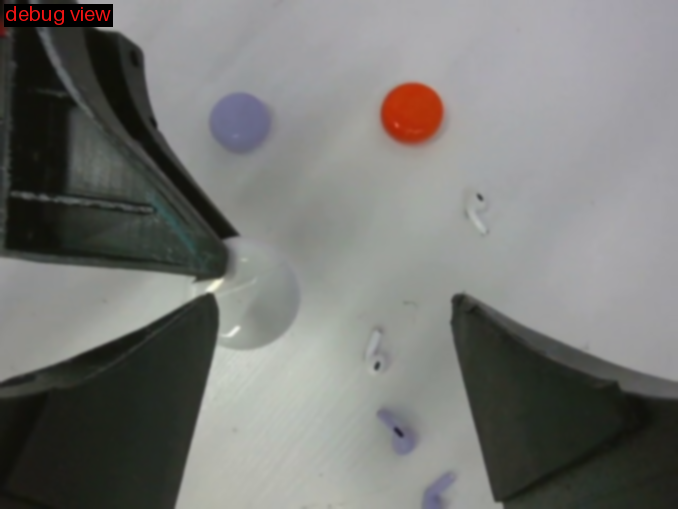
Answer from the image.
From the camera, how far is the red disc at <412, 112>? 317 millimetres.
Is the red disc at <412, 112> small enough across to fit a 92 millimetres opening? Yes.
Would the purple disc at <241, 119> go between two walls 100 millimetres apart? Yes.
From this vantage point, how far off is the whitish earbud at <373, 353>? 301 millimetres.
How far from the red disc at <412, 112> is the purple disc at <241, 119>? 139 millimetres.
